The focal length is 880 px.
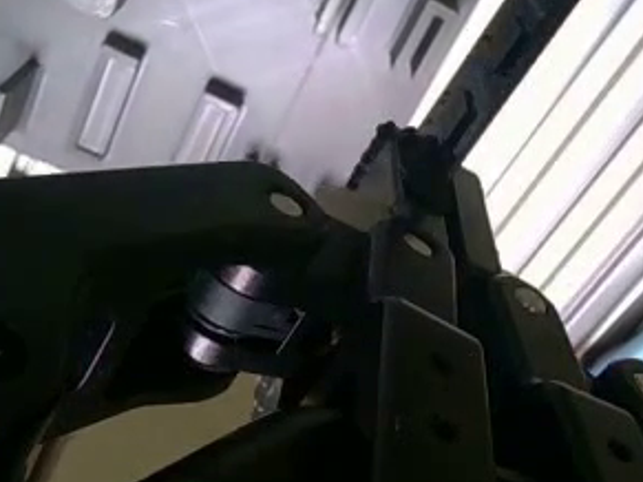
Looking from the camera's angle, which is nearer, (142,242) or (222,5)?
(142,242)

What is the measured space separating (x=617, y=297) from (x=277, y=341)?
37.4cm

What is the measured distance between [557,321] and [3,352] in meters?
0.08

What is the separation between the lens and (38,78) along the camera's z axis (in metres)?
0.40

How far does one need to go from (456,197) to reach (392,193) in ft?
0.04

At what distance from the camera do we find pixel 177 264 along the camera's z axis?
9.6 cm

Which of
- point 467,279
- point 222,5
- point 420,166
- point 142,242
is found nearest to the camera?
point 142,242

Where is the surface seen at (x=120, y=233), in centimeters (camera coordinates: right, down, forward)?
(-2.0, -0.1, 9.2)

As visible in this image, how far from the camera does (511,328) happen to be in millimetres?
113

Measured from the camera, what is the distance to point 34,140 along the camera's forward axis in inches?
16.40

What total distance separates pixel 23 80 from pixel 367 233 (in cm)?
30.1

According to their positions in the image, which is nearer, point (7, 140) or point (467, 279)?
point (467, 279)

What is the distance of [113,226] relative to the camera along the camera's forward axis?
9.2 centimetres

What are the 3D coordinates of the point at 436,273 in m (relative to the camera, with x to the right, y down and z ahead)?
(0.015, 0.004, 0.115)

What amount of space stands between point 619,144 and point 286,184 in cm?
32.6

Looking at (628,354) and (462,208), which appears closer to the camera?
(462,208)

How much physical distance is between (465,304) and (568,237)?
12.72 inches

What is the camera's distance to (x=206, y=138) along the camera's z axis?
401 millimetres

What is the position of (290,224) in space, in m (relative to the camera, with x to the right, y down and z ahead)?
(-0.004, -0.002, 0.108)

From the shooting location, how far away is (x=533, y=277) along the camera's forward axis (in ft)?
1.46

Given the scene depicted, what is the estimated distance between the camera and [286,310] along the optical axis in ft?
0.36

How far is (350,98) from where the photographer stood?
39.5cm

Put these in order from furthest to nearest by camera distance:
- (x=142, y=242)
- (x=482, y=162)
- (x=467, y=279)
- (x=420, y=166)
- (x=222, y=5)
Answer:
1. (x=482, y=162)
2. (x=222, y=5)
3. (x=420, y=166)
4. (x=467, y=279)
5. (x=142, y=242)
